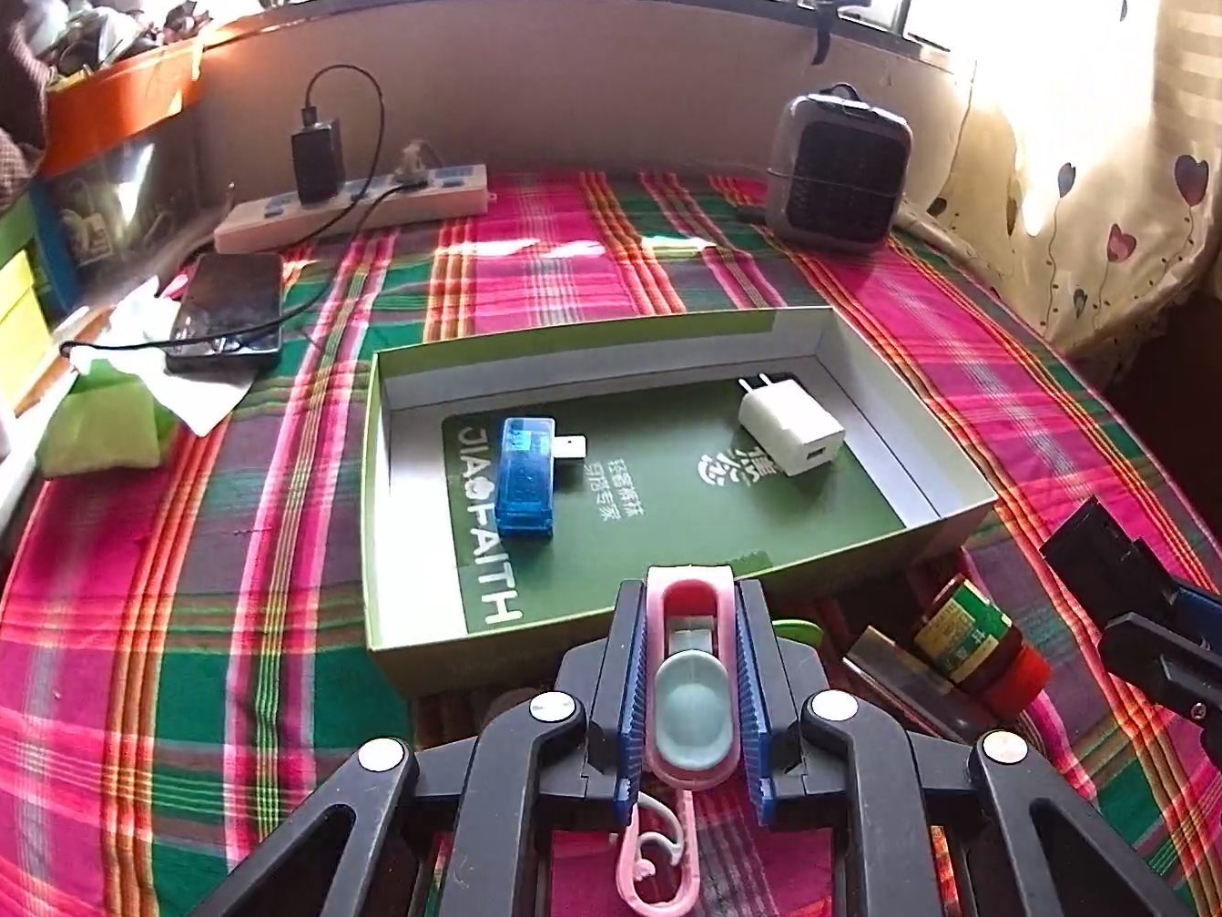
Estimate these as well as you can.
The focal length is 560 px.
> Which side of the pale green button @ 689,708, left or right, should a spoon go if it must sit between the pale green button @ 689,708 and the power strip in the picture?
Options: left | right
left
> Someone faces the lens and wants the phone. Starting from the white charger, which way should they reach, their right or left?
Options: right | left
right
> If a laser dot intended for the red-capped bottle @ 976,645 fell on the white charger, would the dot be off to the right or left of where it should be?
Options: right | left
left
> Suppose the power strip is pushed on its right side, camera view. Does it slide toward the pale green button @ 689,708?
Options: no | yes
no
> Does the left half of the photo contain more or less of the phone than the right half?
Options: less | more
more
